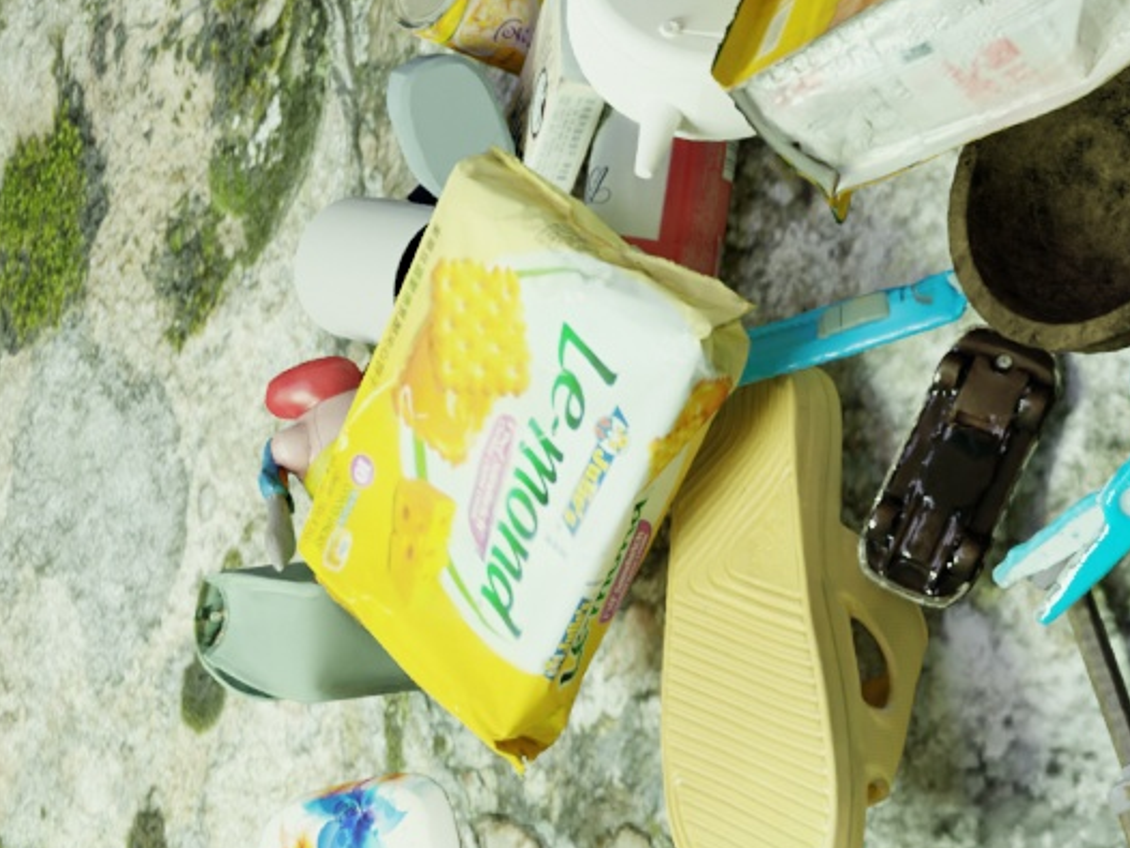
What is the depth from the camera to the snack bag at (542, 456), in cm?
87.0
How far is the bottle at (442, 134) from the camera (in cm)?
99.4
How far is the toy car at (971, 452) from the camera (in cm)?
77.0
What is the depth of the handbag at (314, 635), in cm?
101.4
